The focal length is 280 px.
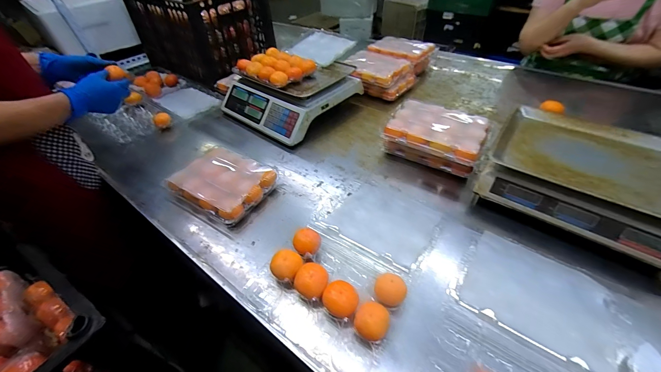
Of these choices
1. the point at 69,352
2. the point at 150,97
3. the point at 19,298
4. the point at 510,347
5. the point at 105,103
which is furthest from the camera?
the point at 150,97

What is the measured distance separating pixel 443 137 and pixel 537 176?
18.7cm

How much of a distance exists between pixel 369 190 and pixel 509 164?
265 mm

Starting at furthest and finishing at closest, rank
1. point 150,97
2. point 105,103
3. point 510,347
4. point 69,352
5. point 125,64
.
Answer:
point 125,64 → point 150,97 → point 105,103 → point 510,347 → point 69,352

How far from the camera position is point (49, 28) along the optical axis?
88.4 centimetres

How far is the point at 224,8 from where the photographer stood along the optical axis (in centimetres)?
90.4

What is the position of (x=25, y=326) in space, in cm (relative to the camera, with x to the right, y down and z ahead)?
(-46.8, 21.5, 43.3)

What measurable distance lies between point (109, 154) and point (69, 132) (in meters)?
0.143

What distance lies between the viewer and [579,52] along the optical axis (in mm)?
1012

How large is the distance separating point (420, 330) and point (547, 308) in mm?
198

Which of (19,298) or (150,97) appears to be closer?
(19,298)

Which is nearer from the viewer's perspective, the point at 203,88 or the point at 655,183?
the point at 655,183

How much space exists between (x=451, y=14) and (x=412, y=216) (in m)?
1.875

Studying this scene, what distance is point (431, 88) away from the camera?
959 mm

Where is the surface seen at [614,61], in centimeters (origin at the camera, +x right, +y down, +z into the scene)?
(100.0, -44.0, 99.3)

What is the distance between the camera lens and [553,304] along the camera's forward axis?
1.399 ft

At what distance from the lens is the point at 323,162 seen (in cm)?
69.8

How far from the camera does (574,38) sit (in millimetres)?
979

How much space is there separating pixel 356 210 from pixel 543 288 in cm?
32.9

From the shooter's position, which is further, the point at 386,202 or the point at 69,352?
the point at 386,202

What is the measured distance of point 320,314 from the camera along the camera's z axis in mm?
429

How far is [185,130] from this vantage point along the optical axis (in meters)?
0.857

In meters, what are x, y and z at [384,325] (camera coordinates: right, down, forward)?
(0.074, 0.191, 0.387)
